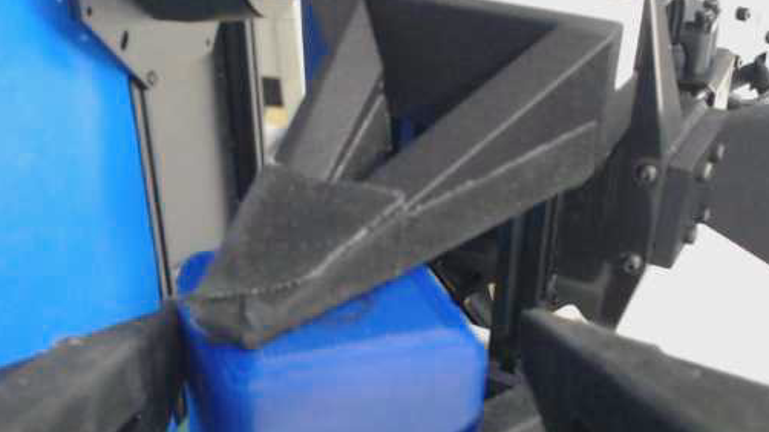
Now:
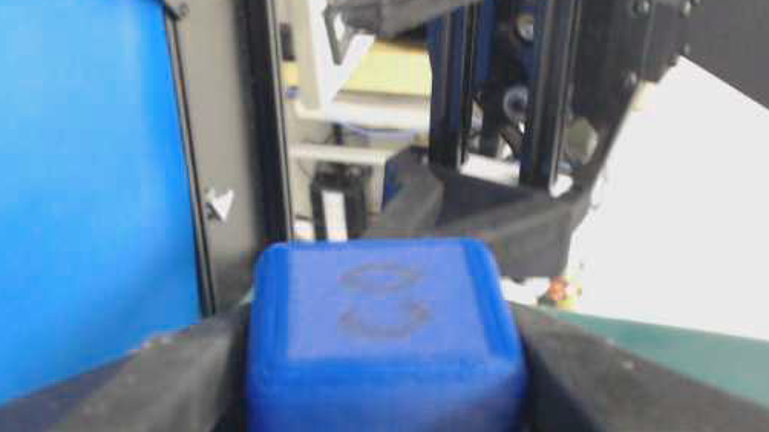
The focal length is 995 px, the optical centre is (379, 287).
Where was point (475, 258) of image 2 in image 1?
moved
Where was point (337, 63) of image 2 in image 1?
hidden
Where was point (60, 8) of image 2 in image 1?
[9, 79]
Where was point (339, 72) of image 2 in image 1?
hidden
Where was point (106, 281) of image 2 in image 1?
hidden
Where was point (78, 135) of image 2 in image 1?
[29, 215]
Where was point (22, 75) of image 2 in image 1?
out of view
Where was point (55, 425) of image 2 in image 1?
on the gripper
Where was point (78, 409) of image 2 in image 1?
on the gripper
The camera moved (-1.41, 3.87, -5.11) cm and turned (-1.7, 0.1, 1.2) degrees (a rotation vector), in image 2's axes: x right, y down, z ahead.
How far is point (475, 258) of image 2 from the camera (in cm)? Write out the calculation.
Match in image 1: it moved, so can't triangulate
Estimated depth ≈ 14.5 cm
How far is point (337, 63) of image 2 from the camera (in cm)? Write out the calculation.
Match in image 1: hidden, so can't triangulate
Estimated depth ≈ 110.2 cm
